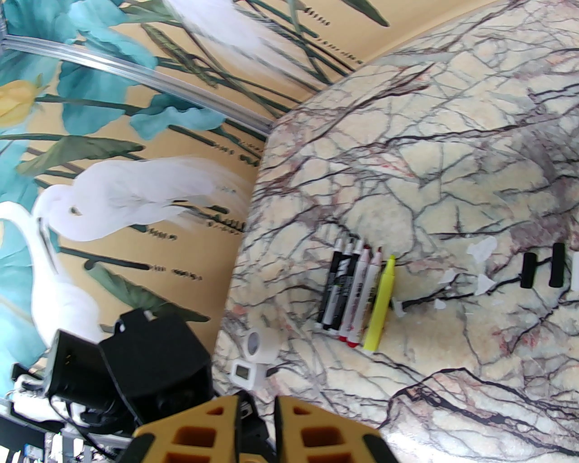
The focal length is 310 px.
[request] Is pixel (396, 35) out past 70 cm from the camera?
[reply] no
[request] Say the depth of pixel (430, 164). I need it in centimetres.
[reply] The depth of pixel (430, 164) is 32.7 cm.
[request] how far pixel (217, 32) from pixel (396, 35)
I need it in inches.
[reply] The real-world distance between pixel (217, 32) and pixel (396, 35) is approximately 14.4 in.
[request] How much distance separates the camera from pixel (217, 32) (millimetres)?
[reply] In this image, the depth of pixel (217, 32) is roughly 537 mm.
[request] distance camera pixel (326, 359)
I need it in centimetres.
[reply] The distance from the camera to pixel (326, 359) is 39.2 cm.
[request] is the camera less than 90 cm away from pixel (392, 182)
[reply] yes
